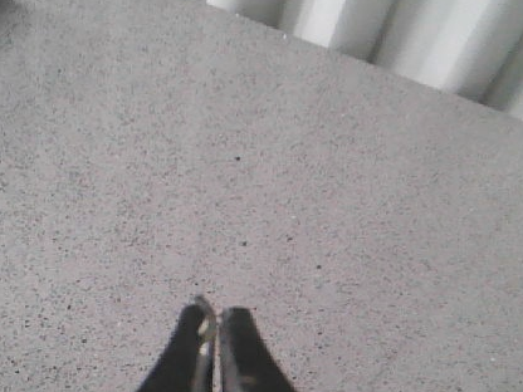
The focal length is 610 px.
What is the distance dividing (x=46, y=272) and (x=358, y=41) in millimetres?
423

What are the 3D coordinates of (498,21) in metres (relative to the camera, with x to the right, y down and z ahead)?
(0.226, -0.167, 0.606)

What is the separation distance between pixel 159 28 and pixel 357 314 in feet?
1.182

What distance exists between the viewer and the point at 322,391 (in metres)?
0.407

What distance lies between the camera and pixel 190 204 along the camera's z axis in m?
0.486

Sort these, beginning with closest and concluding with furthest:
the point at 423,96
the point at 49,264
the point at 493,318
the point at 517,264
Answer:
the point at 49,264
the point at 493,318
the point at 517,264
the point at 423,96

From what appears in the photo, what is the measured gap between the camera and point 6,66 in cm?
54.5

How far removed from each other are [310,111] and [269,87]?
0.159ft

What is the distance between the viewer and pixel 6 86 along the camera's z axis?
528 millimetres

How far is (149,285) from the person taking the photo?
0.429 meters

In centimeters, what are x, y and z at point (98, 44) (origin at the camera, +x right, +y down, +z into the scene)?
(-15.9, -14.8, 59.2)

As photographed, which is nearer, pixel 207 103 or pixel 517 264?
pixel 517 264

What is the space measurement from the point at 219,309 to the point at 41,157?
7.57 inches

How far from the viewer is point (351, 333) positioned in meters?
0.440

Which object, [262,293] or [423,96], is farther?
[423,96]

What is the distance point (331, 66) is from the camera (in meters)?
0.646

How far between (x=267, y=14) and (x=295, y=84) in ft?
0.423

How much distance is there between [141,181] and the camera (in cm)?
49.0

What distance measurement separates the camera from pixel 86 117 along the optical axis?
0.524 metres

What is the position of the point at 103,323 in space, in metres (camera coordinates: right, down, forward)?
(-0.104, 0.084, 0.403)

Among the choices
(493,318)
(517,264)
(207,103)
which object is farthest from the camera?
(207,103)

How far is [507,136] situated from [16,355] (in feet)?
1.616

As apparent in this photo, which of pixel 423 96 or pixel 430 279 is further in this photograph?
pixel 423 96
